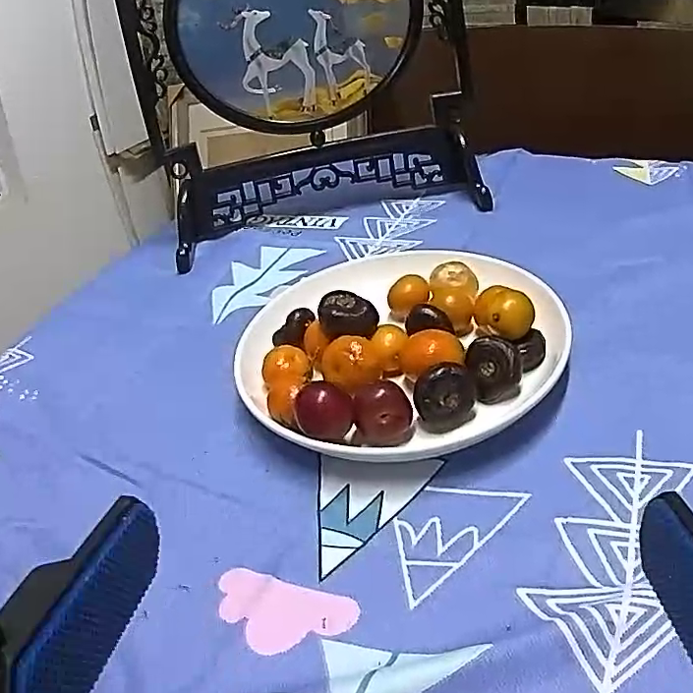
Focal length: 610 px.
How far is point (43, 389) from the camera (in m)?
0.509
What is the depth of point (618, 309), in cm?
50.7
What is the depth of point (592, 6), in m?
1.248
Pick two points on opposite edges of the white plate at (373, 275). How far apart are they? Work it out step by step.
True size ≈ 25.3 cm
Opposite edges: (234, 378), (571, 336)
Size in pixels = √((571 - 234)² + (378 - 336)²) = 340 px
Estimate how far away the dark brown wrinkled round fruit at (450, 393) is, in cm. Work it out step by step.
True size ≈ 4.2 cm
Opposite edges: (417, 410), (473, 382)
Size in pixels = √((473 - 417)² + (410 - 382)²) = 63 px
Distance = focal length × true size / size in pixels = 610 × 4.2 / 63 = 40.7 cm
